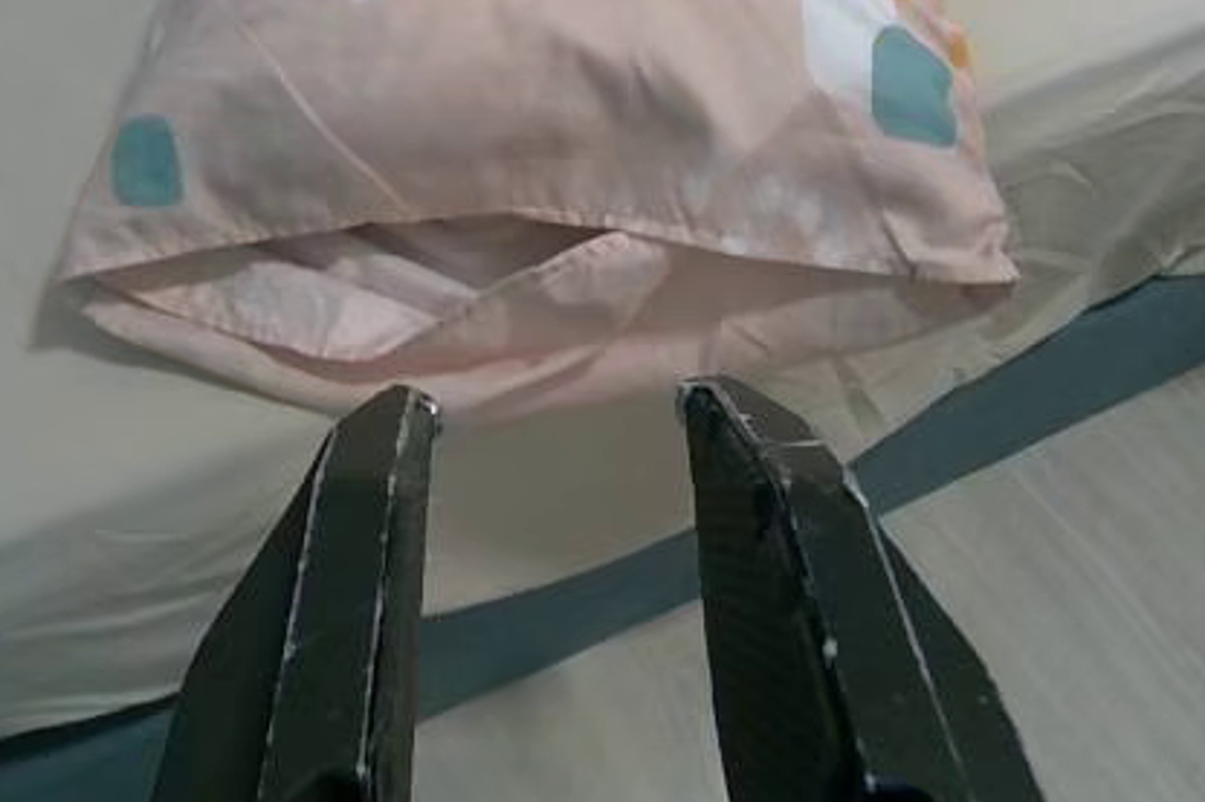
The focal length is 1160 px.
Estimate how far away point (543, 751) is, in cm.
85.1
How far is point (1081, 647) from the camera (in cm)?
90.1
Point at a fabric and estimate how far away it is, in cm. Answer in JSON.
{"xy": [546, 94], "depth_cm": 49.0}
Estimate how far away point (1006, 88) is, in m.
0.595
